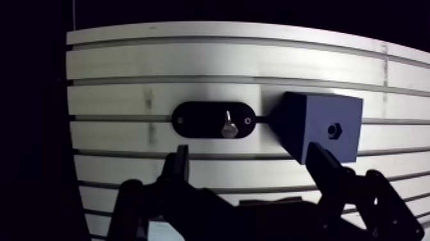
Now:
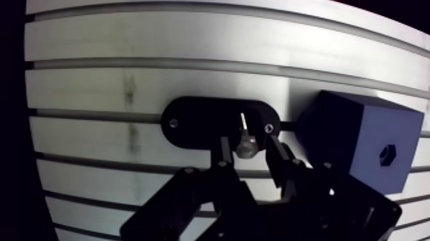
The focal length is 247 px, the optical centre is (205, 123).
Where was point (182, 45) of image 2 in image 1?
[184, 66]
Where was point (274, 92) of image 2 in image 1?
[250, 95]
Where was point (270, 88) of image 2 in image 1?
[247, 92]
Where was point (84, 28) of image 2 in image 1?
[114, 55]
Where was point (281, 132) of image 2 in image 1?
[257, 123]
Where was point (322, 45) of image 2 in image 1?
[285, 59]
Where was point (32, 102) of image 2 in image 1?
[72, 110]
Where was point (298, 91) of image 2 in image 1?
[268, 93]
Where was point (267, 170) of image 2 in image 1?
[254, 154]
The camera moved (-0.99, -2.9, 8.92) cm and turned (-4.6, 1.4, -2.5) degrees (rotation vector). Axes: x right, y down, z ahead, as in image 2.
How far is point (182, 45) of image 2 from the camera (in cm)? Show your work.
Match in image 1: (184, 66)
Lens distortion: small
Corrected for the turn = (184, 66) rotated by (4.6, -1.4, 2.5) degrees = (180, 43)
Parallax in x = 180 − 182 = -2 px, too small to triangulate
Depth ≈ 20.0 cm
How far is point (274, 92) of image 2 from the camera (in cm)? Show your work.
Match in image 1: (250, 95)
Lens distortion: small
Corrected for the turn = (250, 95) rotated by (4.6, -1.4, 2.5) degrees = (246, 77)
Parallax in x = 246 − 274 = -28 px
Pixels from centre = 246 − 205 = 41 px
Depth = (focal length × move right − pixels from centre × move ahead) ÷ parallax = (247 × (-0.99) − 41 × 8.92) ÷ (-28) = (-244.53 − 365.72) ÷ (-28) = -610.25 ÷ (-28) = 21.8 cm
